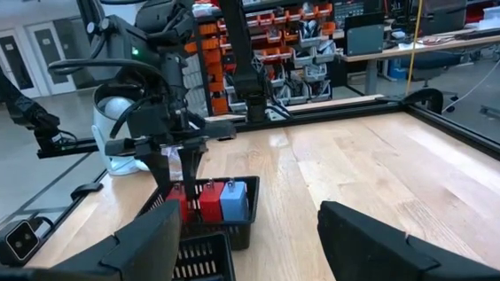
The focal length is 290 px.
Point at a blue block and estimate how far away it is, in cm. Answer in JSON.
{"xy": [233, 194], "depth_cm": 37.4}
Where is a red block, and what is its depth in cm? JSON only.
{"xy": [210, 198], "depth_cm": 37.8}
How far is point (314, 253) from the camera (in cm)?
33.3
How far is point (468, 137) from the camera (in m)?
0.51
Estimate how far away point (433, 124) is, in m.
0.61
